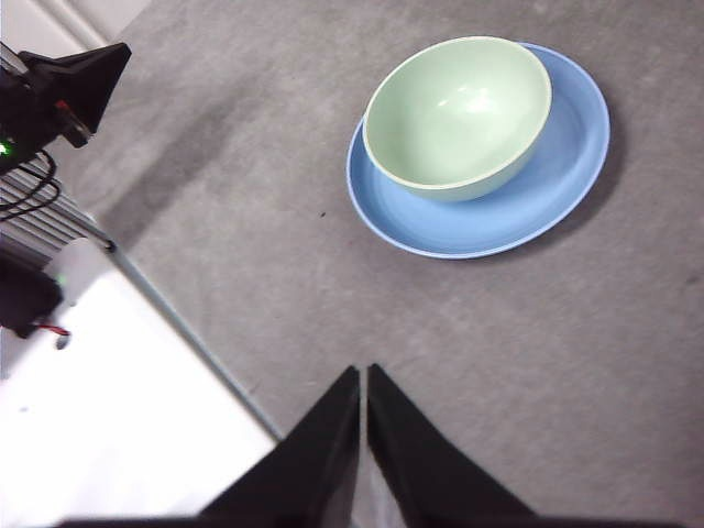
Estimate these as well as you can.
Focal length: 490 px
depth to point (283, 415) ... 0.37m
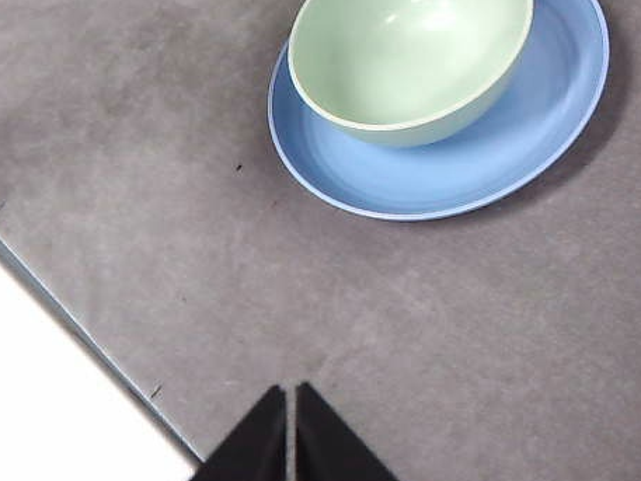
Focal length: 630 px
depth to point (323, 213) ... 0.40m
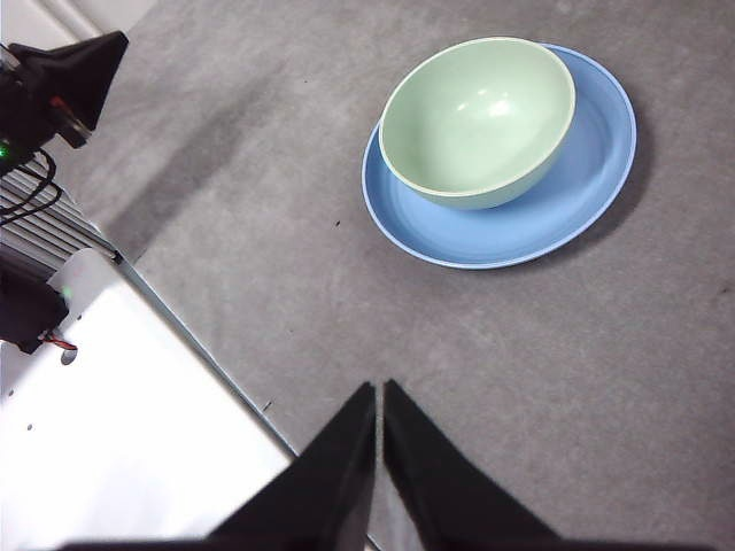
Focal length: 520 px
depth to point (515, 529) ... 0.07m
